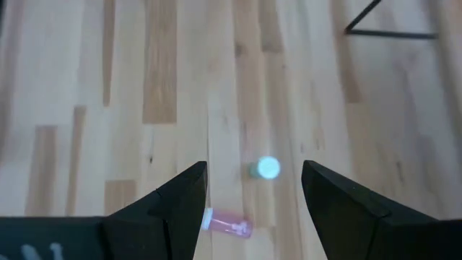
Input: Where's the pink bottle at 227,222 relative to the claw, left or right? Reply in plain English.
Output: To center on the pink bottle at 227,222, the arm must translate left.
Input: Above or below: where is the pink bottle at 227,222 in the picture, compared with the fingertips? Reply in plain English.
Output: In the picture, the pink bottle at 227,222 is below the fingertips.
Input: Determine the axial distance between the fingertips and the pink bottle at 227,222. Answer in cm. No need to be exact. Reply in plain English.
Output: Along the gripper's pointing direction, the pink bottle at 227,222 lies ahead of the fingertips by 14 cm.
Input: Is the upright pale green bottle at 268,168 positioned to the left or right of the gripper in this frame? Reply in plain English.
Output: The lateral correction needed for the upright pale green bottle at 268,168 is to the right.
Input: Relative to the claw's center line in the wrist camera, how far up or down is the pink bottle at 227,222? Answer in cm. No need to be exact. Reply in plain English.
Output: For the arm to point straight at the pink bottle at 227,222, its up/down shift in the gripper's own frame is 16 cm down.
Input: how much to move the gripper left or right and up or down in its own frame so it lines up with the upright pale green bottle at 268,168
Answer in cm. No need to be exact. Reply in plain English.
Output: To line the gripper up with the upright pale green bottle at 268,168 in its own frame, it should move 3 cm right and 8 cm down.
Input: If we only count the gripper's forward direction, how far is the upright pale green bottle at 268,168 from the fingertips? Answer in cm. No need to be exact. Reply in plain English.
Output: Along the tool axis, the upright pale green bottle at 268,168 sits beyond the tool tip by 14 cm.
